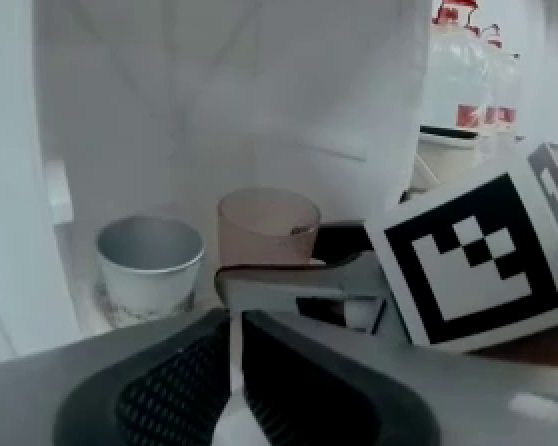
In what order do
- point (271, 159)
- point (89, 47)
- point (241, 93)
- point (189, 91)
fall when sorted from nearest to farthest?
point (89, 47), point (189, 91), point (241, 93), point (271, 159)

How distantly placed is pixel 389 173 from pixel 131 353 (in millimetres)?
226

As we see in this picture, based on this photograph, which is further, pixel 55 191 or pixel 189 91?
pixel 189 91

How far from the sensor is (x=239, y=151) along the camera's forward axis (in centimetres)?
32.0

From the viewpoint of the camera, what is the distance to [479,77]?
0.686 metres

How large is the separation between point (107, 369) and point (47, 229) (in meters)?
0.059

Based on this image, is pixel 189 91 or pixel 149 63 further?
pixel 189 91

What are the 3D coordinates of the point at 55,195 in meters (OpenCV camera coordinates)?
(-0.090, -0.008, 0.101)

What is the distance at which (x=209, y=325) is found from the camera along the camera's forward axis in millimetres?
98

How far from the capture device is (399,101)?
0.214 m

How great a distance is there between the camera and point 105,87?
0.200 metres

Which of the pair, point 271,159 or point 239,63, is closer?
point 239,63

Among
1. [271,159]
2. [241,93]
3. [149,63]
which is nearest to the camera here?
[149,63]

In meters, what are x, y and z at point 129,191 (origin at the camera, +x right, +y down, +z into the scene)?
(-0.138, -0.027, 0.253)

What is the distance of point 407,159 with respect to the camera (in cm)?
24.5

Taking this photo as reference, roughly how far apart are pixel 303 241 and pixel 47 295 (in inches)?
6.11

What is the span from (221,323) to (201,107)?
0.229 meters

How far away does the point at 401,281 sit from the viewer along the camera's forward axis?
0.118 meters

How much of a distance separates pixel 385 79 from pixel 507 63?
111.7 centimetres

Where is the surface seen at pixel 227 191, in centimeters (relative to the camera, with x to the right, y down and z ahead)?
(-5.8, -3.5, 33.3)

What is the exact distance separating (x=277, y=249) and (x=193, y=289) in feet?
0.207

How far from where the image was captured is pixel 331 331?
0.326ft

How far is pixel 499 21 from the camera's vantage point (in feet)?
4.531
